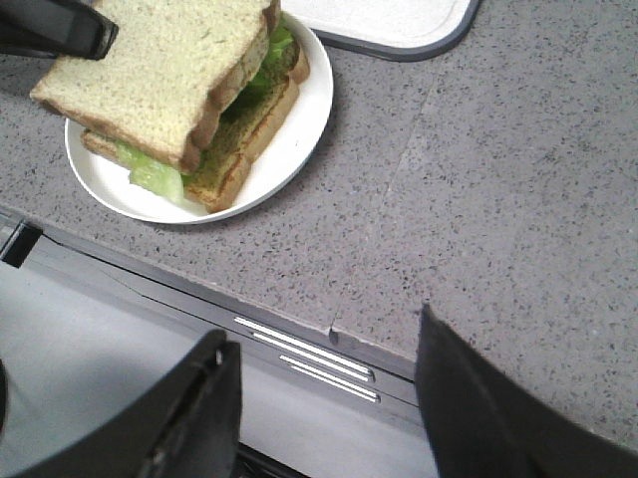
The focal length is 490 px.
Seen from the wrist camera, the thick bread slice @ (182,57) is offset from the fingertips by 81 mm to the left.
The approach depth from the fingertips to the thick bread slice @ (182,57) is about 200 mm.
In the gripper frame, the vertical correction needed to align with the thick bread slice @ (182,57) is 63 mm up.
